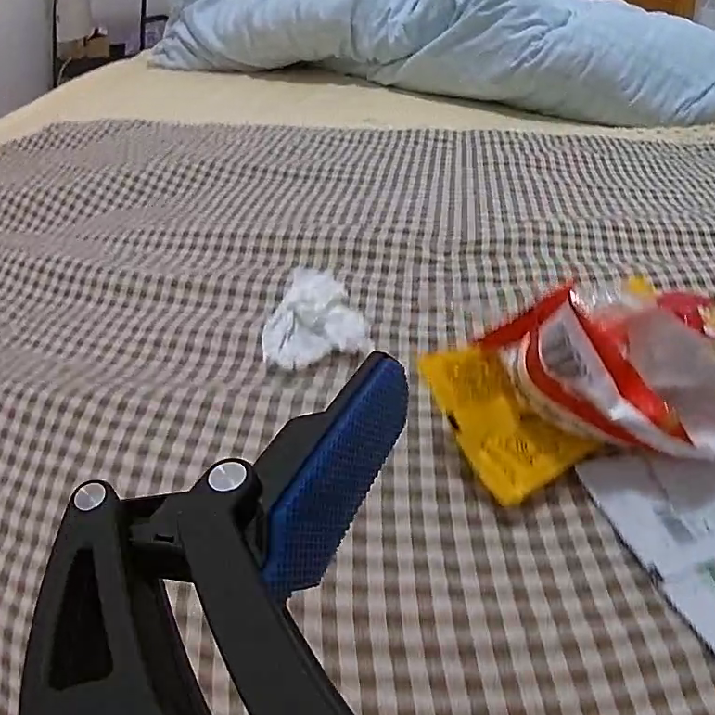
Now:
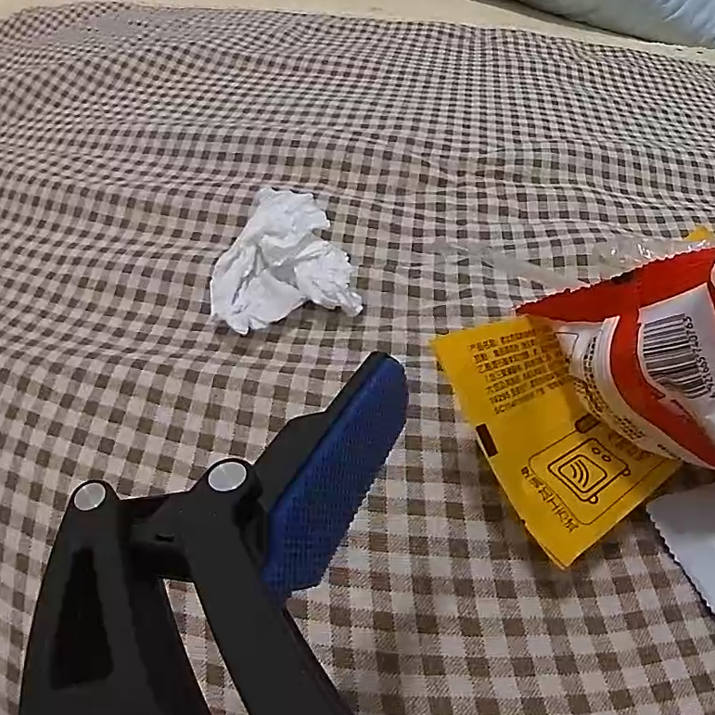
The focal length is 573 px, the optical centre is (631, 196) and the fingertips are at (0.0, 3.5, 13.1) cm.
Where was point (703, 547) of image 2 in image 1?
[619, 497]
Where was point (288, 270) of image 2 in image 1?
[319, 327]
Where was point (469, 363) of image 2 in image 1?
[444, 379]
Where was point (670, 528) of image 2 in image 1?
[593, 484]
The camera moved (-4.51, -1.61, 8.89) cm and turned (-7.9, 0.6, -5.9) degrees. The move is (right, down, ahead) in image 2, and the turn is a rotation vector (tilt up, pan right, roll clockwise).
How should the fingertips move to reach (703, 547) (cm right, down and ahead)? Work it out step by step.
Match in image 1: (619, 497)
Lens distortion: too large to triangulate
Depth by eye ~ 16.5 cm
Right of the camera ~ 2.4 cm
Down from the camera ~ 11.8 cm
Offset = (right, down, depth) - fingertips = (2.4, 11.8, 16.5) - (0.0, 3.5, 13.1) = (2.4, 8.3, 3.4) cm
Between the fingers? no
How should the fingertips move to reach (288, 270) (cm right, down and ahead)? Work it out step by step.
Match in image 1: (319, 327)
Lens distortion: too large to triangulate
Depth by eye ~ 23.0 cm
Right of the camera ~ -16.0 cm
Down from the camera ~ 3.4 cm
Offset = (right, down, depth) - fingertips = (-16.0, 3.4, 23.0) - (0.0, 3.5, 13.1) = (-16.0, -0.1, 9.9) cm
Between the fingers? no
